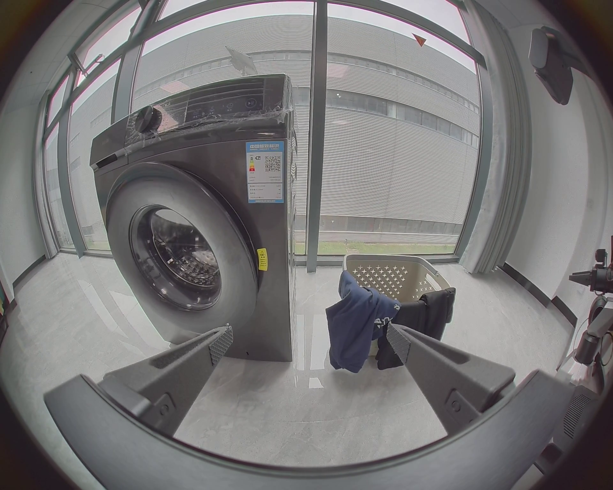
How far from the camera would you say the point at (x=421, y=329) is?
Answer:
~43.8 cm
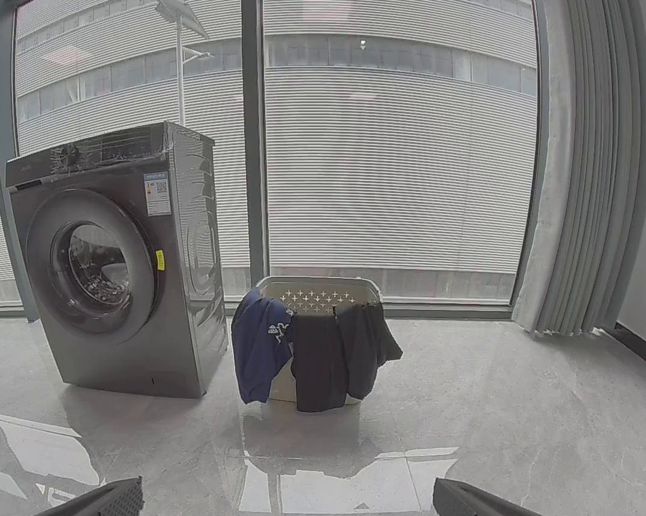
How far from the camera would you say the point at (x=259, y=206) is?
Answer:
~139.9 cm
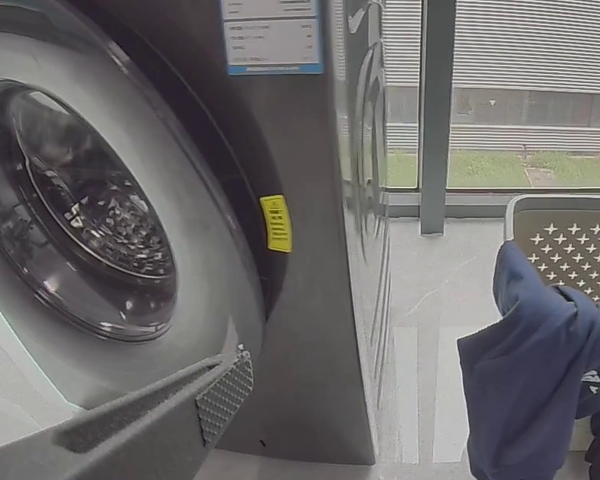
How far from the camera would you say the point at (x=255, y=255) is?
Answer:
~35.3 cm
